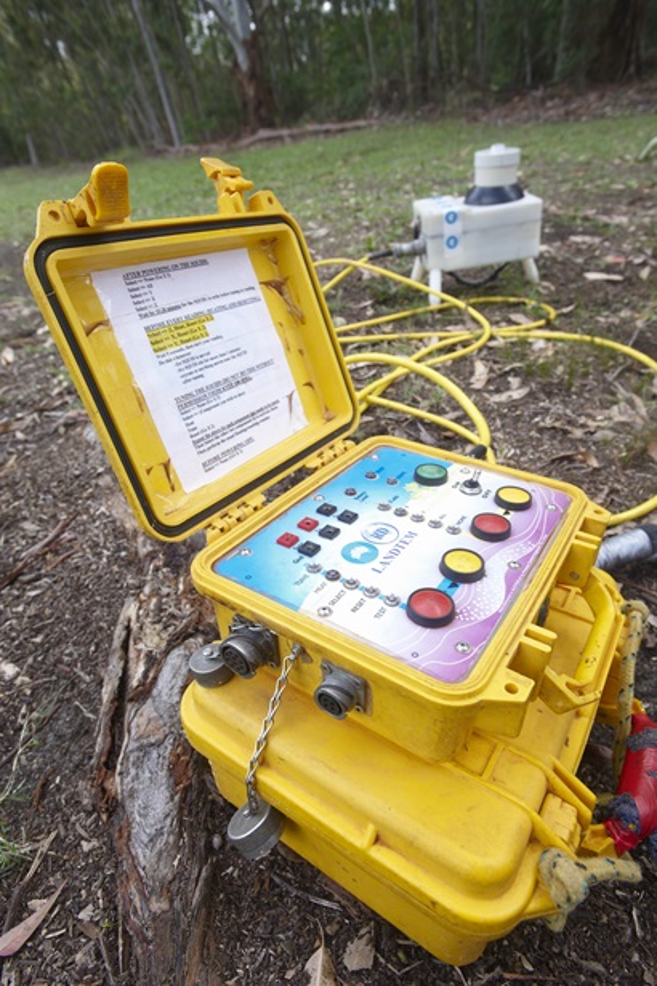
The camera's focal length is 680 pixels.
Prompt: How far back from the lens is the open case lid @ (193,344)? Roughly is fine. Say it as you would aloud.
Response: twenty inches

Prompt: The control panel or point (358,780), which one's closer?
Response: point (358,780)

Prompt: Can you measure the metal chain @ (268,727) to the open case lid @ (193,344)? Roughly is fine. Say it as you would aloud.
Response: eleven inches

Prompt: Ranking point (338,637) and point (128,669) by distance from the camera, which comes out farther?
Response: point (128,669)

Prompt: Taking 20 inches as the threshold, is the round metal cap @ (255,829) beyond it from the camera? Return a boolean.
Response: false

Prompt: Need depth of the metal chain from the camera. Roughly is fine. Say it as you would aloud.
Response: sixteen inches

Prompt: depth from camera for point (52,272)
Roughly is fine. Say it as you would aloud.
Response: sixteen inches

Prompt: Please estimate how far the control panel @ (406,554) lies from the round metal cap @ (255,829). Roughly is fine. Say it as you would aloud.
Response: seven inches

